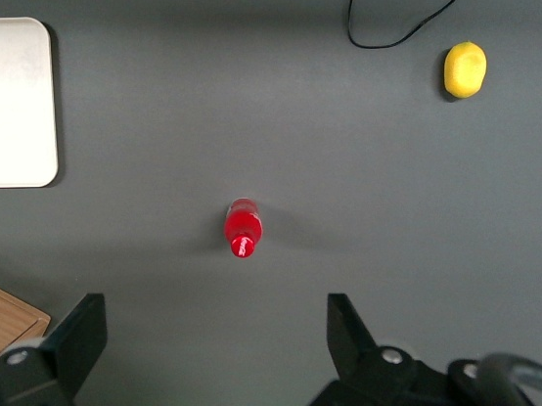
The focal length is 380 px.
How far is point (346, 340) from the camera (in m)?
0.110
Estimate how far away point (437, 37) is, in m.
0.590
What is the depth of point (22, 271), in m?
0.635
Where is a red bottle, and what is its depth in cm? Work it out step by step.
Location: (243, 226)
Edge pixels: (224, 227), (262, 227)
Apparent size = 262 - 224 = 38 px
Actual size ≈ 5.0 cm
Depth = focal length · actual size / apparent size = 380 · 5.0 / 38 = 50.0 cm
